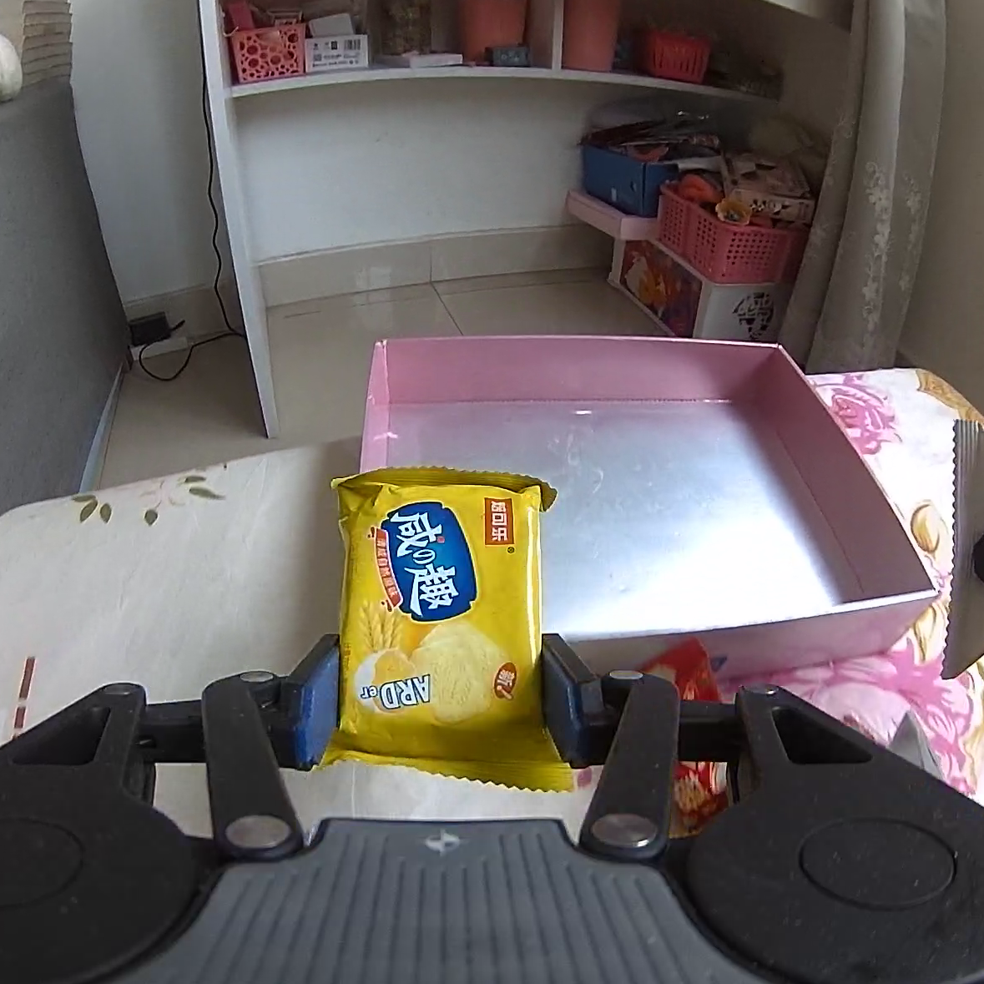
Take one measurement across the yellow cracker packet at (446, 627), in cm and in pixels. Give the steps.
Real span: about 4.7 cm
Edges: (341, 624), (540, 630)
Apparent span = sqrt((540 - 341)^2 + (630 - 624)^2) = 199 px
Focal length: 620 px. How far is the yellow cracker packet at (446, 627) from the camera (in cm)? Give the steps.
Depth = focal length * real span / apparent span = 620 * 4.7 / 199 = 14.6 cm
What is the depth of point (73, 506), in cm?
31.3
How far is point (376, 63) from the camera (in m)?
0.77
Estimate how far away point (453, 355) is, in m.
0.35
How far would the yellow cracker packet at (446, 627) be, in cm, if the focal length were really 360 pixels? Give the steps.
Depth = focal length * real span / apparent span = 360 * 4.7 / 199 = 8.5 cm
